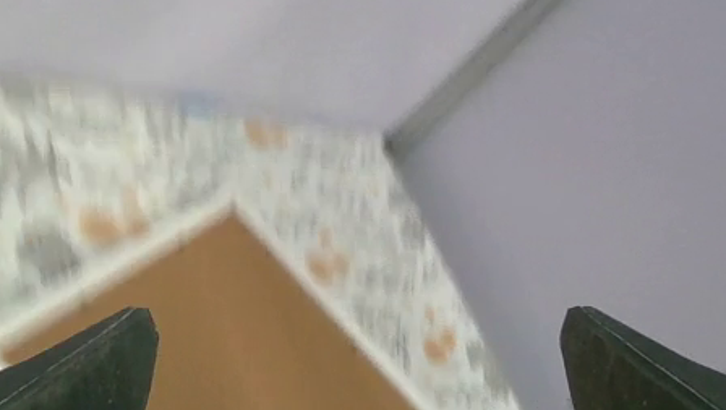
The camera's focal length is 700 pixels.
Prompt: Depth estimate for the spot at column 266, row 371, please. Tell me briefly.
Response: The range from the camera to the spot at column 266, row 371 is 66.0 cm.

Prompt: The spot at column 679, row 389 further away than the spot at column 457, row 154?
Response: no

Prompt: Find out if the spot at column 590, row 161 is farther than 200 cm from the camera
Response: no

